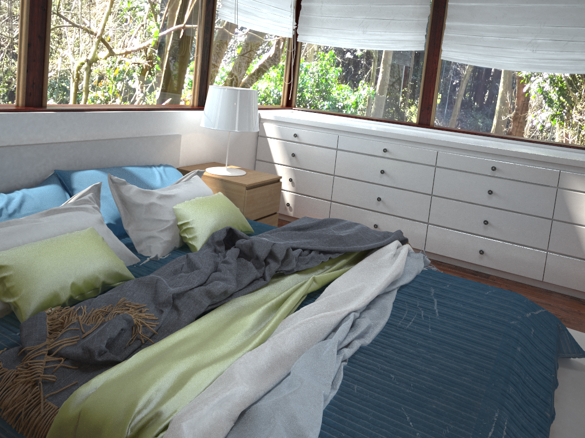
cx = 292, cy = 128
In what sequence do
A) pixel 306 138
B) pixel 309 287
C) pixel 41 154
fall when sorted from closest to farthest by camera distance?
pixel 309 287
pixel 41 154
pixel 306 138

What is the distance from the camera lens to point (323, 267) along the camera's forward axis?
7.47 ft

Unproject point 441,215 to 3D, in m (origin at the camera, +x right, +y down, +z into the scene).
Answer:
(1.06, 0.62, 3.56)

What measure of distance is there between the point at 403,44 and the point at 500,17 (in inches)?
31.1

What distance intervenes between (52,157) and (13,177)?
0.71ft

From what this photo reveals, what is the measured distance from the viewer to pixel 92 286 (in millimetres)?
1857

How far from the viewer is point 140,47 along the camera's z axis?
10.6ft

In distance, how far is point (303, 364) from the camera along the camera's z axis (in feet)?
4.90

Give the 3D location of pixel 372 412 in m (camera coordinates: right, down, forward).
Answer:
(0.22, 0.80, 1.39)

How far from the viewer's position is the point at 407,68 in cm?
437

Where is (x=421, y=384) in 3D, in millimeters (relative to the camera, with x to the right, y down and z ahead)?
(404, 799, 1557)

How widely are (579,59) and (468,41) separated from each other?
80 cm

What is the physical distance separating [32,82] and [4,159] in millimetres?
462

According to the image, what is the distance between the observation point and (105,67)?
3013mm

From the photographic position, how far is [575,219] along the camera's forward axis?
315 centimetres

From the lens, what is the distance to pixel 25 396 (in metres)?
1.34

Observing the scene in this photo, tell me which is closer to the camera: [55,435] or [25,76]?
[55,435]

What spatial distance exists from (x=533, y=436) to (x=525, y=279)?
6.71 ft

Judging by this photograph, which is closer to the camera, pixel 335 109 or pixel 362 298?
pixel 362 298

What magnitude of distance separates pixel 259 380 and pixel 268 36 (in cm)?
348

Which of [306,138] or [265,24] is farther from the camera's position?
[265,24]

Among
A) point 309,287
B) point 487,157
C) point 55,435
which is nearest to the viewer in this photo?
point 55,435

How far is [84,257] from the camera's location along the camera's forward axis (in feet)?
6.19
